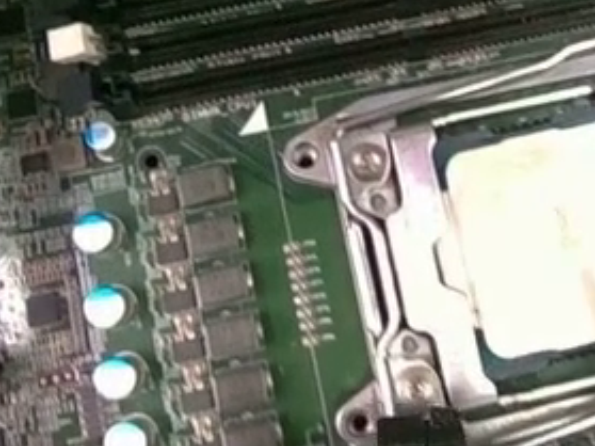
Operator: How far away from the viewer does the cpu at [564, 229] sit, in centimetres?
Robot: 17.0
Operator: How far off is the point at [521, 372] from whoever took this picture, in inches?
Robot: 6.8
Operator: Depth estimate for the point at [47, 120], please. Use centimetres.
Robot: 18.5
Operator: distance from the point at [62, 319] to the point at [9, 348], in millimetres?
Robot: 12
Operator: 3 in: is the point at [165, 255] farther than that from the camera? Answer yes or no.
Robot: yes
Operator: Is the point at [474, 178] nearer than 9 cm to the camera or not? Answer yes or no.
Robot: no
